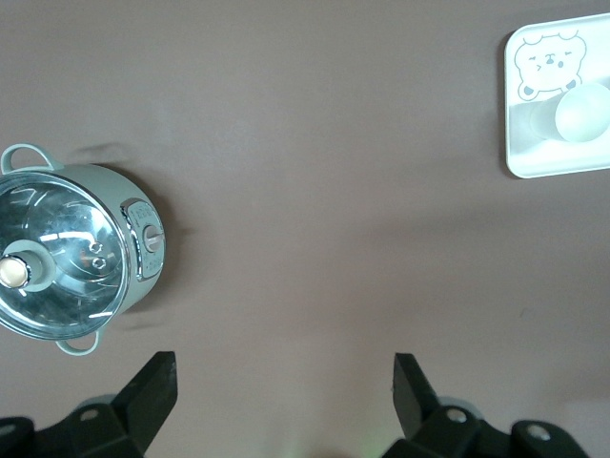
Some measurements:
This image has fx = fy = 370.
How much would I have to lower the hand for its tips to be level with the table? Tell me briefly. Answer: The drop is 0.458 m.
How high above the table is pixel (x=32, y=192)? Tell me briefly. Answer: It's 0.106 m up.
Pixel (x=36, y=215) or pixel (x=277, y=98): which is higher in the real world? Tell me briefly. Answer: It's pixel (x=36, y=215).
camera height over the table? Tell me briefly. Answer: The camera is at 0.605 m.
